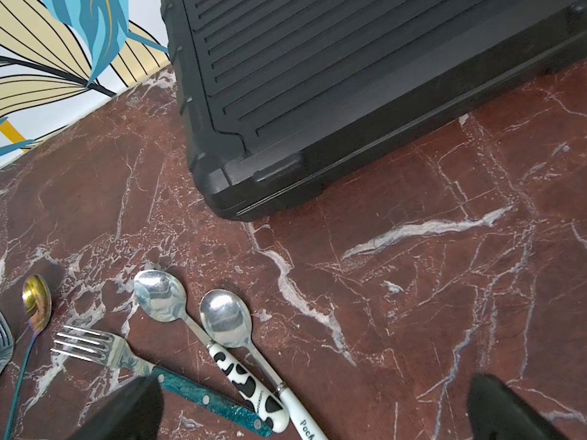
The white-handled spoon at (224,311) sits 192 millimetres from the gripper's fingertips.
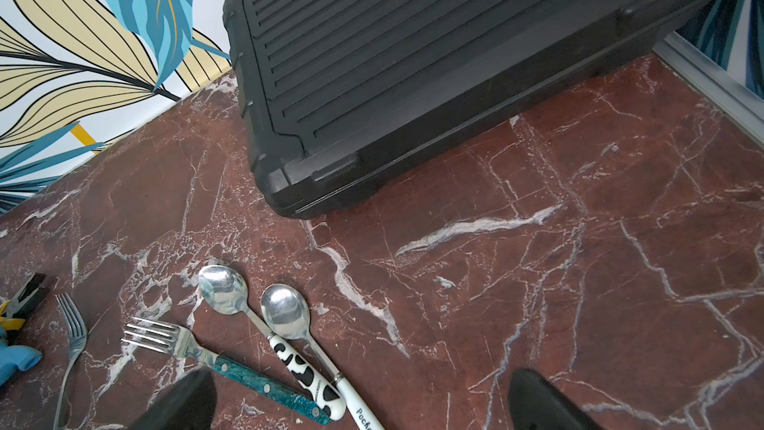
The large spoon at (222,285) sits 231 millimetres from the gripper's fingertips.
